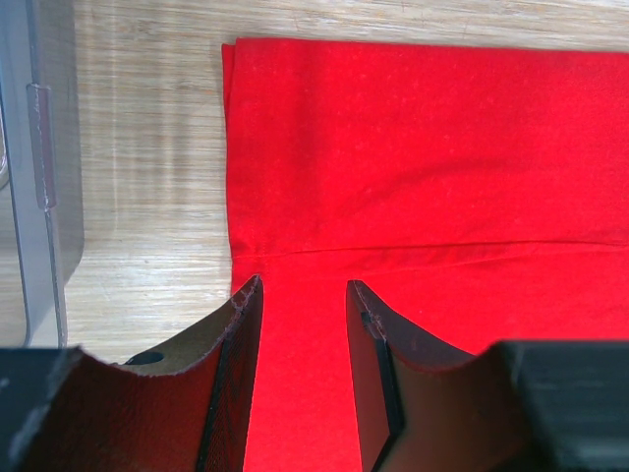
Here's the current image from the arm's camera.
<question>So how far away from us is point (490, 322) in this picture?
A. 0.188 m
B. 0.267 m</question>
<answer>B</answer>
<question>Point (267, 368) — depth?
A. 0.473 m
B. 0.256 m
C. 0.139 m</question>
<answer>B</answer>
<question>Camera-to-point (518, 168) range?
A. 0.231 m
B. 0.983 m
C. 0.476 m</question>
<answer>A</answer>
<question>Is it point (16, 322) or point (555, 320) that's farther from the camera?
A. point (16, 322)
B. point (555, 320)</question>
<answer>B</answer>
